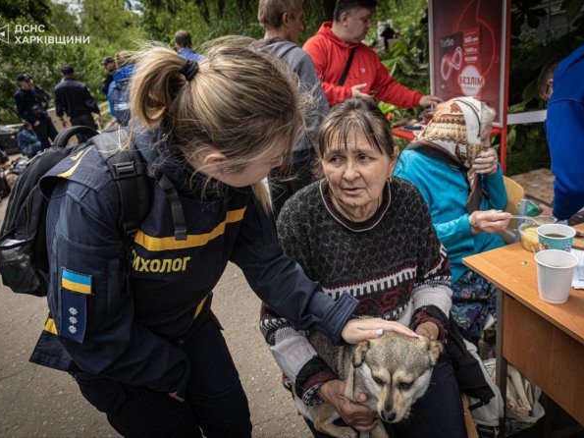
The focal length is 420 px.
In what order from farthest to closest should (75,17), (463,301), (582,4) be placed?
(75,17) → (582,4) → (463,301)

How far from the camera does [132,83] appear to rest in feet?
3.86

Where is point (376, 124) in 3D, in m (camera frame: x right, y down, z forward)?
(0.35, -0.40, 1.76)

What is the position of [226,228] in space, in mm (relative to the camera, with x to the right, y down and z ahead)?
(-234, 33, 1491)

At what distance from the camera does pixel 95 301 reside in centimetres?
115

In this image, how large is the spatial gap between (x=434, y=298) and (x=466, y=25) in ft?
9.92

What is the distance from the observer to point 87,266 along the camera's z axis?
3.64 feet

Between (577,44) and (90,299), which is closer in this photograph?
(90,299)

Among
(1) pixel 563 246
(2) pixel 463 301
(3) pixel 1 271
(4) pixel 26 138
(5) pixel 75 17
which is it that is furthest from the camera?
(5) pixel 75 17

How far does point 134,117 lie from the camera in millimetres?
1211

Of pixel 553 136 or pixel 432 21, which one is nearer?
pixel 553 136

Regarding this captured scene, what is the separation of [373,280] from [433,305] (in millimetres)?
276

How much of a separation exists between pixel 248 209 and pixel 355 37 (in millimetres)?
2766

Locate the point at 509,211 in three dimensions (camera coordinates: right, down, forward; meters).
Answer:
(1.40, -0.05, 2.72)

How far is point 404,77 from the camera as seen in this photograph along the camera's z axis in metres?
7.48

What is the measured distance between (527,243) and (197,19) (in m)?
10.8

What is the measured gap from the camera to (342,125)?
1760 mm

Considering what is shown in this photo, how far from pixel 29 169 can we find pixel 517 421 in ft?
7.97

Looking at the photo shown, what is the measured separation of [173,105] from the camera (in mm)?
1200

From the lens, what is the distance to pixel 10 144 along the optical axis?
11.9 meters

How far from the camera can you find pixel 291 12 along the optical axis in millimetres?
3223

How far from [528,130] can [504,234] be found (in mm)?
3650

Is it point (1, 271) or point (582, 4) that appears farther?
point (582, 4)
